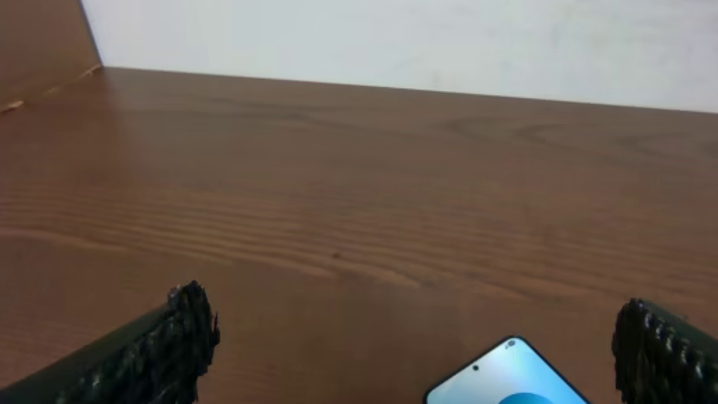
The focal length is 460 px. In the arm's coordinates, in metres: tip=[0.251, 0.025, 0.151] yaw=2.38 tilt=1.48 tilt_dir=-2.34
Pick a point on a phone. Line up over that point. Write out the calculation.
Phone: at (505, 385)
Where the gripper would land: below the picture
Error right in the picture ~ 0.056 m
Error up in the picture ~ 0.086 m
Picture right, in the arm's axes = (cos(yaw), sin(yaw)) = (cos(2.38), sin(2.38)) = (-0.724, 0.690)
Picture up, in the arm's axes = (-sin(yaw), cos(yaw)) = (-0.690, -0.724)
Move = error right * picture right + error up * picture up = 0.056 * (-0.724, 0.690) + 0.086 * (-0.690, -0.724) = (-0.100, -0.024) m
Target = tip + move = (0.251, 0.025) + (-0.100, -0.024) = (0.151, 0.001) m
Distance to move = sqrt((-0.100)**2 + (-0.024)**2) = 0.103 m
Already lined up (within 0.02 m)? 0.103 >= 0.02, so no
